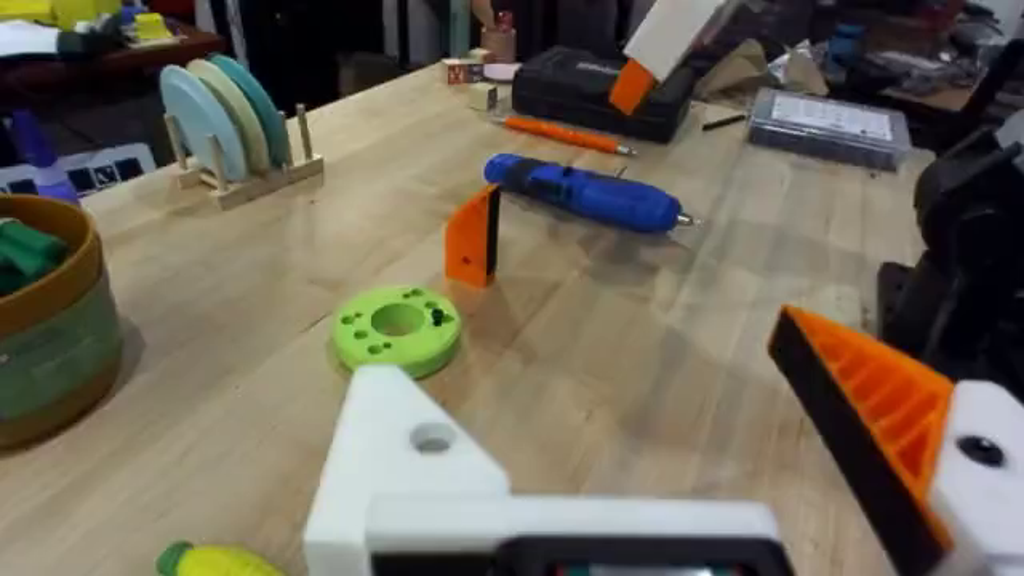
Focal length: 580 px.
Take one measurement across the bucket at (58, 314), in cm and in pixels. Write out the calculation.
True span ≈ 14.1 cm
Opposite edges: (60, 202), (60, 428)
Span in the image = 428 - 202 = 226 px
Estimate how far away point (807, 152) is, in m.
0.767
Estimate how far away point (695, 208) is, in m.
0.629
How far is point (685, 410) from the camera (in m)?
0.389
